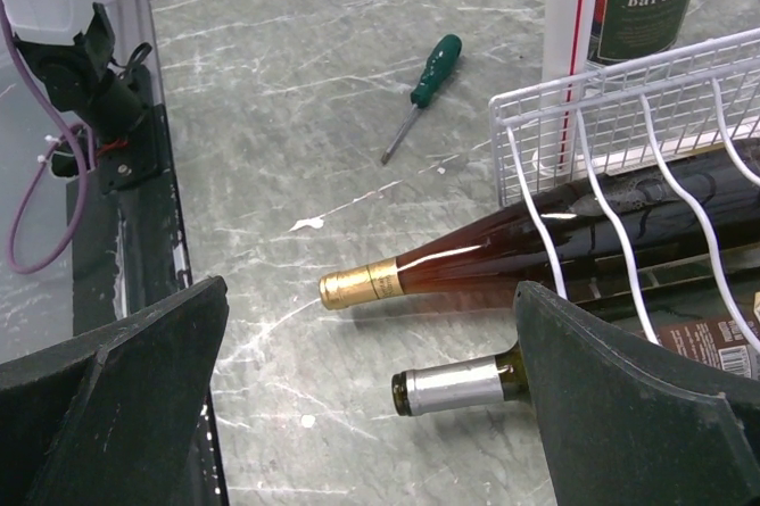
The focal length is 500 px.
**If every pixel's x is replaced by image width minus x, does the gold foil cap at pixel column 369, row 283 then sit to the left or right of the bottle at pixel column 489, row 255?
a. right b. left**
a

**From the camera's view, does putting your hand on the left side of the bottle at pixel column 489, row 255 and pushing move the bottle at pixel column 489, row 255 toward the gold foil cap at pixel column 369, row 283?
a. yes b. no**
b

